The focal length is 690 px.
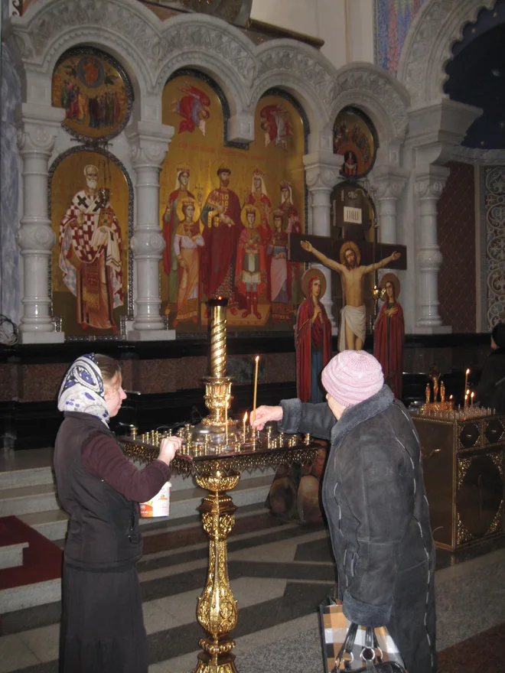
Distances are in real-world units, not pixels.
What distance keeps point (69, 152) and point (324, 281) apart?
9.52ft

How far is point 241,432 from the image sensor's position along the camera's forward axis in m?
3.04

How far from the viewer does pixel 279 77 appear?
26.5 ft

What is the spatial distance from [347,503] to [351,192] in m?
7.53

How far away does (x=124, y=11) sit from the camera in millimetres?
6727

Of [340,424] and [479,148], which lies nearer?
[340,424]

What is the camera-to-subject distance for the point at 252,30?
8.08m

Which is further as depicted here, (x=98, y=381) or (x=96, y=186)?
(x=96, y=186)

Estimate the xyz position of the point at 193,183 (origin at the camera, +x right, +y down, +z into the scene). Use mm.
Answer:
(-662, -1704, 7668)

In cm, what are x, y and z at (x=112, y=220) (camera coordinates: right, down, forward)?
(-145, -120, 712)

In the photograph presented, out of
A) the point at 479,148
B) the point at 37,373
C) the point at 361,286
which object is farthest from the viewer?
the point at 479,148

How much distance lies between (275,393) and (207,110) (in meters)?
3.32

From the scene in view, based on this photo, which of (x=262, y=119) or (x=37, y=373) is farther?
(x=262, y=119)

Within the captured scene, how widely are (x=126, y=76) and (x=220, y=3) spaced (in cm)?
153

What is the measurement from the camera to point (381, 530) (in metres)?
2.01

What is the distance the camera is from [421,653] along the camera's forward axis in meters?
2.23

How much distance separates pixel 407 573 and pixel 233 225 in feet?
20.0

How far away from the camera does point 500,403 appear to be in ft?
18.5

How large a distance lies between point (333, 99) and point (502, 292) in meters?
4.11

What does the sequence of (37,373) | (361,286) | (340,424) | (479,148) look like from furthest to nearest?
1. (479,148)
2. (361,286)
3. (37,373)
4. (340,424)

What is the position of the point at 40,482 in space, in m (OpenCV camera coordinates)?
(-1.70, 1.16, 5.48)

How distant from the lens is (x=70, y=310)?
22.5ft

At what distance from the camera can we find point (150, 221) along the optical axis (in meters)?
7.07
